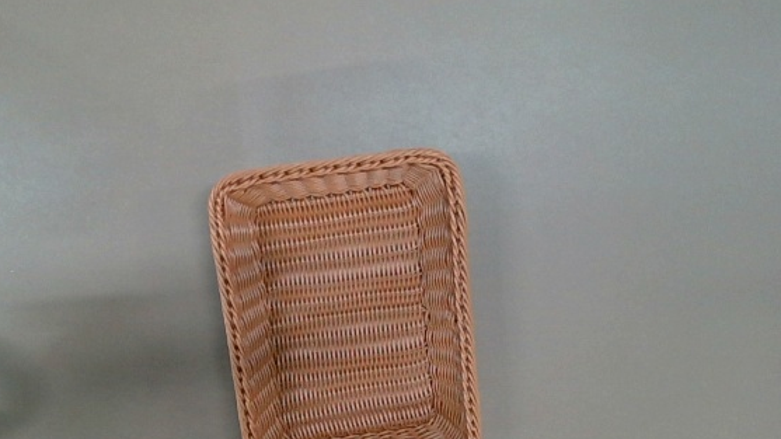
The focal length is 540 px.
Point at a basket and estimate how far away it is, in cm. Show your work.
Location: (340, 166)
Edge pixels: (228, 340), (470, 308)
Span in the image = √((470 - 228)² + (340 - 308)²) = 244 px
Real span ≈ 24.2 cm
Depth = focal length × real span / span in the image = 540 × 24.2 / 244 = 53.6 cm
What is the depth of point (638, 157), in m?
0.57
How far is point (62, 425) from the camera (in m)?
0.63
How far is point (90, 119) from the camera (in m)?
0.57
